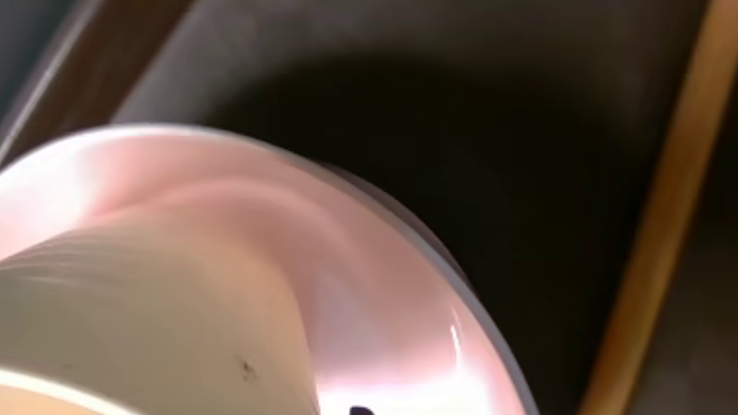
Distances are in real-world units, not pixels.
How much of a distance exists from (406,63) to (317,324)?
0.058 metres

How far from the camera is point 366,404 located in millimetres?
139

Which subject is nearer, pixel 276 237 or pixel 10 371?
pixel 10 371

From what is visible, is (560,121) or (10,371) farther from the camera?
(560,121)

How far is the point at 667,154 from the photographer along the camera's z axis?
0.120m

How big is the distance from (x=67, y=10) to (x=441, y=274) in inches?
3.79

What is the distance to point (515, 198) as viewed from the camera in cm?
12.9

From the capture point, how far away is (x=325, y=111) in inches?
5.24

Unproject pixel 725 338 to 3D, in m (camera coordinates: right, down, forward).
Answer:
(0.068, 0.025, 0.126)

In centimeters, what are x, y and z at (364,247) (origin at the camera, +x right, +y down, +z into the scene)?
(-0.1, 0.8, 13.2)

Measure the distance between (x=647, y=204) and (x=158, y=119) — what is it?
0.105 meters

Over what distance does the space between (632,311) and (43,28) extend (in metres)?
0.133

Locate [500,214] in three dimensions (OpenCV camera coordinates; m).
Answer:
(0.026, 0.001, 0.130)

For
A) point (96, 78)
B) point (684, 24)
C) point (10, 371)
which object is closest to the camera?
point (10, 371)

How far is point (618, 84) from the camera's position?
4.72 inches

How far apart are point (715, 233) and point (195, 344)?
0.323 feet

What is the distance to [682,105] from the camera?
0.118 metres

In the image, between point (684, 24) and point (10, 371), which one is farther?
point (684, 24)

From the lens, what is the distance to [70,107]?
0.141m

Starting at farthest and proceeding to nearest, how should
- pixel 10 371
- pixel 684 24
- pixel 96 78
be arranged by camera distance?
pixel 96 78 → pixel 684 24 → pixel 10 371

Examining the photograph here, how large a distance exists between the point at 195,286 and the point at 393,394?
0.215ft

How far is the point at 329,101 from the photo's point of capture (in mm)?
133

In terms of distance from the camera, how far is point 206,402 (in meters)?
0.065
